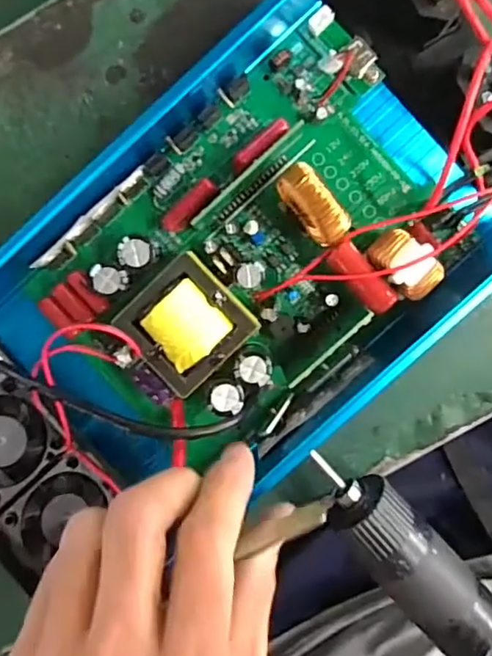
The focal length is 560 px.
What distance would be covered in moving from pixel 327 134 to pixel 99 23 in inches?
4.85

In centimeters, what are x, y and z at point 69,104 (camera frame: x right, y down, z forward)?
(-8.6, -11.1, 25.8)

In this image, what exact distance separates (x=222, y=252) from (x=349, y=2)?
139 mm

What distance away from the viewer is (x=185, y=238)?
25.1 centimetres

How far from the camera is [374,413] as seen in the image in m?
0.284

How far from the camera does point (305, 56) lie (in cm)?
23.8

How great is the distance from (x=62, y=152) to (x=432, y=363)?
211 mm

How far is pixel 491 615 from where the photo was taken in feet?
0.861

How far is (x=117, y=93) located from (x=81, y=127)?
2.4 centimetres

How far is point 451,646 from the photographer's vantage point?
10.23 inches

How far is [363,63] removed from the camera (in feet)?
0.761

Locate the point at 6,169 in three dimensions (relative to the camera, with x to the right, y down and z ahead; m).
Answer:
(-0.118, -0.080, 0.265)

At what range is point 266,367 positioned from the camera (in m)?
0.235

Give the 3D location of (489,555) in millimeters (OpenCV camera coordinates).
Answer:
(183, 167, 445)

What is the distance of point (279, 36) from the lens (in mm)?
234

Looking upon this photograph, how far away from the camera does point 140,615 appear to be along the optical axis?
0.561ft
